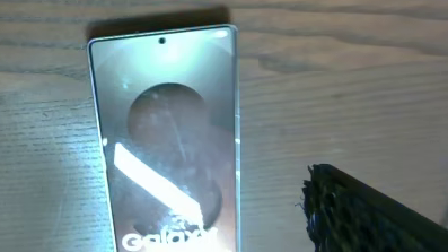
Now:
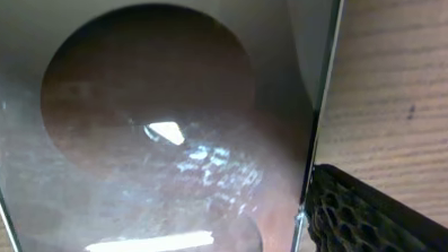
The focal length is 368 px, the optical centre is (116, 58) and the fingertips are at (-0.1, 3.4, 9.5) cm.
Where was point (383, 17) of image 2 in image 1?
[261, 88]
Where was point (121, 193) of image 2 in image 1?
[157, 163]
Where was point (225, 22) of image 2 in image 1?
[195, 89]
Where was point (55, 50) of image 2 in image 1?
[134, 99]
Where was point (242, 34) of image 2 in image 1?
[203, 95]
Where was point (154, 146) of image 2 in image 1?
[170, 141]
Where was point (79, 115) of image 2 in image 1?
[140, 126]
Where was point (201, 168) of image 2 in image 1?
[190, 153]
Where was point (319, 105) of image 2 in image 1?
[234, 125]
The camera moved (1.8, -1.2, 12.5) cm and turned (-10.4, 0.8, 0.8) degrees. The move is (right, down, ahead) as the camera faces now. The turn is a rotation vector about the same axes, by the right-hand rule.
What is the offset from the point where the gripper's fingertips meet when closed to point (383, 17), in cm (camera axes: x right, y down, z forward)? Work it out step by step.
Same point in image 1: (261, 88)
Lens distortion: small
Without the rotation = (261, 88) rotated by (10.4, -0.8, -0.8) degrees = (255, 19)
Disparity in x = 255 − 383 = -128 px
Pixels from centre = 255 − 116 = 139 px
Depth = (focal length × move right − pixels from centre × move ahead) ÷ disparity = (368 × 1.8 − 139 × 12.5) ÷ (-128) = (662.4 − 1737.5) ÷ (-128) = -1075.1 ÷ (-128) = 8.4 cm
Right of the camera = (x − centre x) × depth ÷ focal length = (383 − 116) × 8.4 ÷ 368 = 6.1 cm
Down from the camera = (y − centre y) × depth ÷ focal length = (17 − 58) × 8.4 ÷ 368 = -0.9 cm
From the fingertips = (right, down, depth) − fingertips = (6.1, -0.9, 8.4) − (-0.1, 3.4, 9.5) = (6.2, -4.3, -1.1) cm
If I closed now, would that point be between the fingertips? no
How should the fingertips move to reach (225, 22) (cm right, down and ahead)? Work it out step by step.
Same point in image 1: (195, 89)
Lens distortion: small
Without the rotation = (195, 89) rotated by (10.4, -0.8, -0.8) degrees = (190, 21)
Disparity in x = 190 − 225 = -35 px
Pixels from centre = 190 − 116 = 74 px
Depth = (focal length × move right − pixels from centre × move ahead) ÷ disparity = (368 × 1.8 − 74 × 12.5) ÷ (-35) = (662.4 − 925) ÷ (-35) = -262.6 ÷ (-35) = 7.5 cm
Right of the camera = (x − centre x) × depth ÷ focal length = (225 − 116) × 7.5 ÷ 368 = 2.2 cm
Down from the camera = (y − centre y) × depth ÷ focal length = (22 − 58) × 7.5 ÷ 368 = -0.7 cm
From the fingertips = (right, down, depth) − fingertips = (2.2, -0.7, 7.5) − (-0.1, 3.4, 9.5) = (2.3, -4.1, -2.0) cm
If I closed now, would that point be between the fingertips? no
